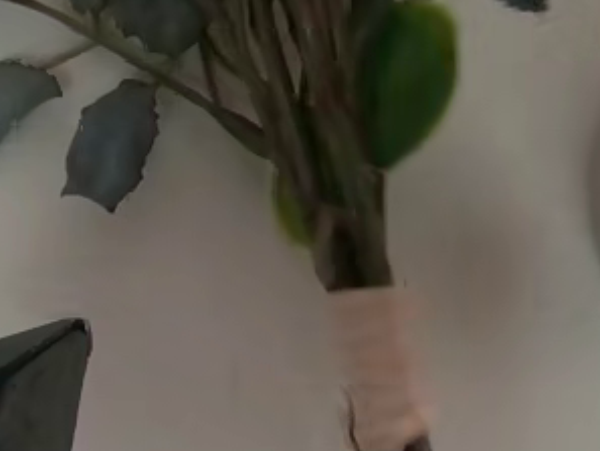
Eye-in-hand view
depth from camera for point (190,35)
Roughly 5.4 inches from the viewpoint.

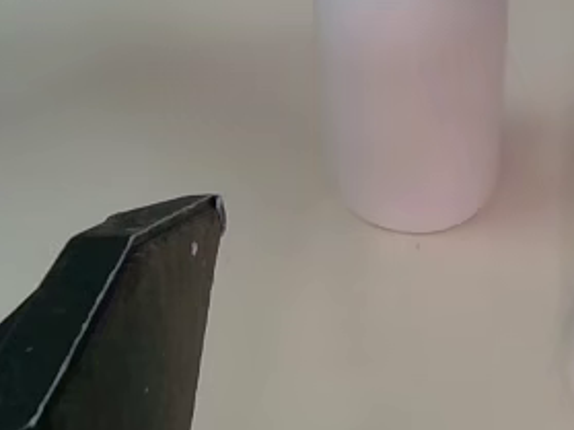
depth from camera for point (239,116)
Roughly 16.1 inches from the viewpoint.

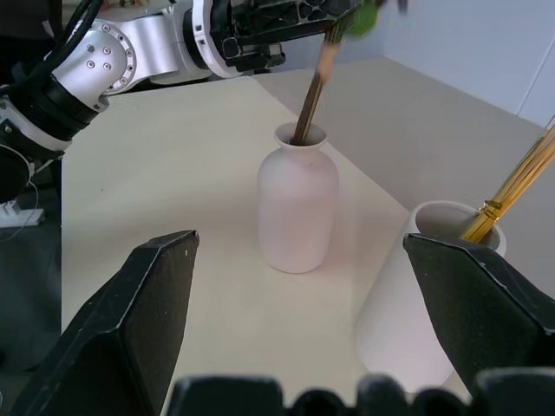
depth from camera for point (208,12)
Roughly 9.2 inches from the viewpoint.

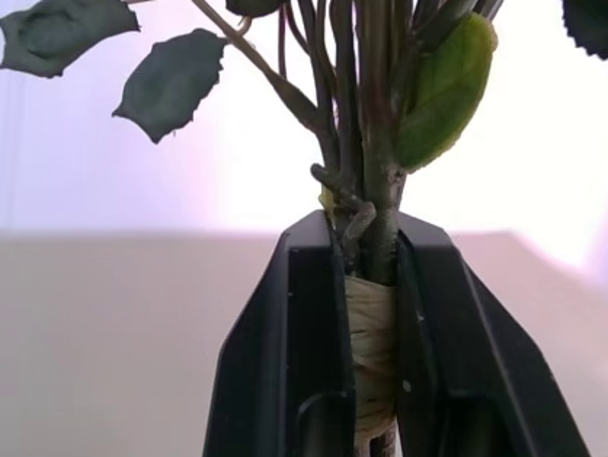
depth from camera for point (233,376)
Roughly 2.6 inches from the viewpoint.

